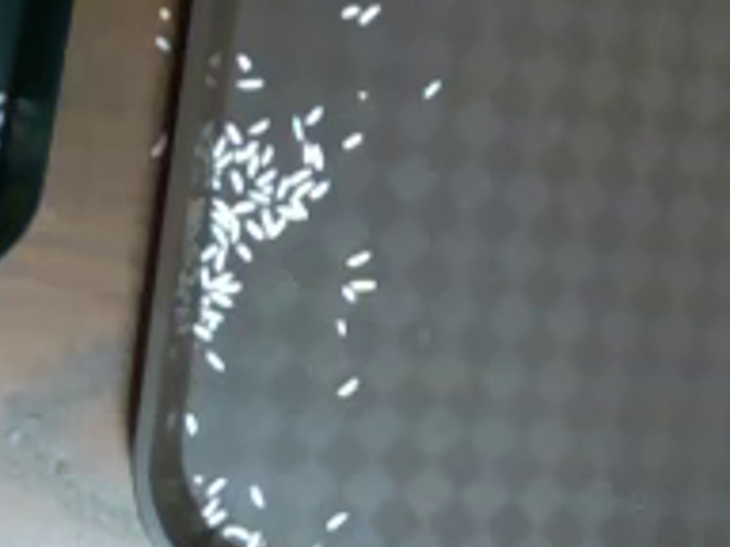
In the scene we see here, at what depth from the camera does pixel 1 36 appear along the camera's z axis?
30.7 cm

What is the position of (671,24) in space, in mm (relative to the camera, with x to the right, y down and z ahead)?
(89, -74, 368)

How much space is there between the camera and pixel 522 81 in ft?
1.164

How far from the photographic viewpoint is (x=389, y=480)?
355mm

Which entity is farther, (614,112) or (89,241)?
(614,112)

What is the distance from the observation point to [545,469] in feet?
1.214

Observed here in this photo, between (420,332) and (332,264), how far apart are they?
0.033m

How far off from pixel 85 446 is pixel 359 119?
0.379 feet

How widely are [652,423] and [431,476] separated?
71mm

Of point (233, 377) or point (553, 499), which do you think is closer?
point (233, 377)

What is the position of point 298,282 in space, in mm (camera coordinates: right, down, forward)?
(-19, 2, 340)

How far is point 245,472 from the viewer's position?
34.1cm

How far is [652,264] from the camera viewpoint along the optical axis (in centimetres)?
37.4

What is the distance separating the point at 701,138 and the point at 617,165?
0.029 m

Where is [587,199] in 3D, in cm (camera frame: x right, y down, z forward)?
(6.4, -2.2, 36.5)

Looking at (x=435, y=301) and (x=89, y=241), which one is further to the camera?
(x=435, y=301)

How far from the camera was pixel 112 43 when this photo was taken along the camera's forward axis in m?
0.318

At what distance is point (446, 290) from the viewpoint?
0.354m

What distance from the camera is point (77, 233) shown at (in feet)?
1.053

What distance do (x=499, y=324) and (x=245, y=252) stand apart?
78 mm
